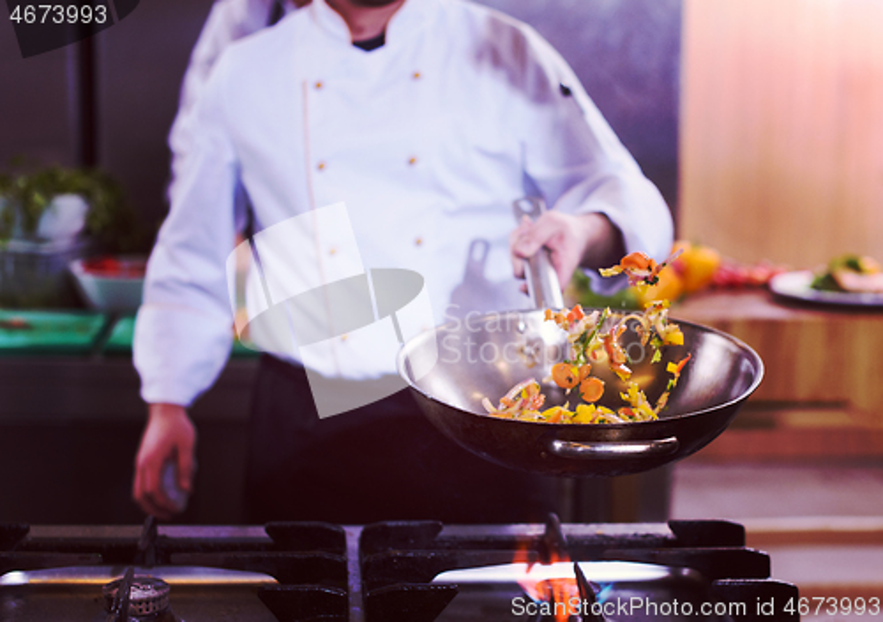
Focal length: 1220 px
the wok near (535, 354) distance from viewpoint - 4.5 ft
